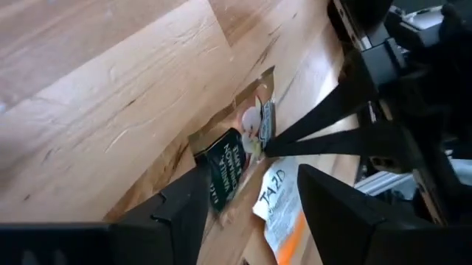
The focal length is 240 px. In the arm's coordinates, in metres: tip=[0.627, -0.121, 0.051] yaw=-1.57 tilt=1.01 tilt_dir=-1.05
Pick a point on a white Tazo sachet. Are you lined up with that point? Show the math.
White Tazo sachet: pixel (277, 206)
Where the gripper would land if lowered straight down: (215, 173)
Error right in the picture ≈ 0.058 m
Error up in the picture ≈ -0.026 m
Picture right, in the arm's axes = (cos(yaw), sin(yaw)) = (cos(-1.57), sin(-1.57)) = (0.001, -1.000)
Picture up, in the arm's axes = (-sin(yaw), cos(yaw)) = (1.000, 0.001)
Move = error right * picture right + error up * picture up = 0.058 * (0.001, -1.000) + (-0.026) * (1.000, 0.001) = (-0.026, -0.058) m
Target = tip + move = (0.627, -0.121) + (-0.026, -0.058) = (0.601, -0.179) m
Length of the move = sqrt((-0.026)^2 + (-0.058)^2) = 0.064 m
Lined up (within 0.02 m)? 0.064 >= 0.02, so no
